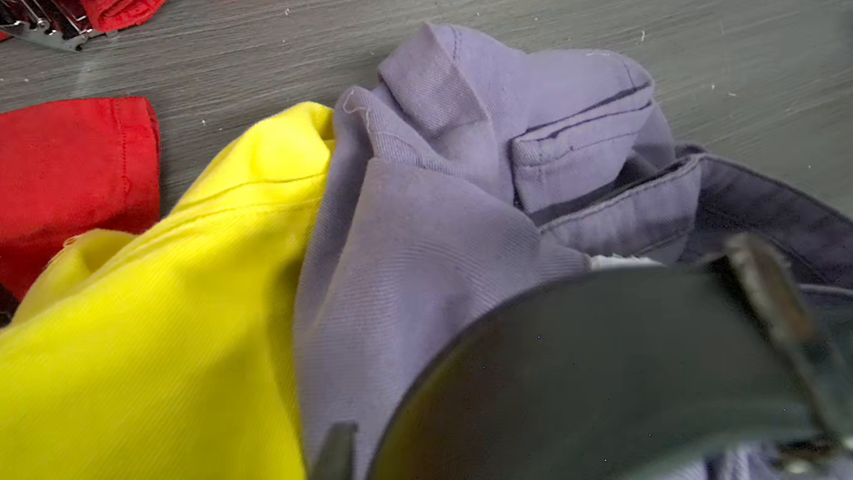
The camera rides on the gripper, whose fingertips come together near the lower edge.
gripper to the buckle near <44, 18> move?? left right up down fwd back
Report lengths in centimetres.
20.3 cm left, then 7.3 cm up, then 21.5 cm forward.
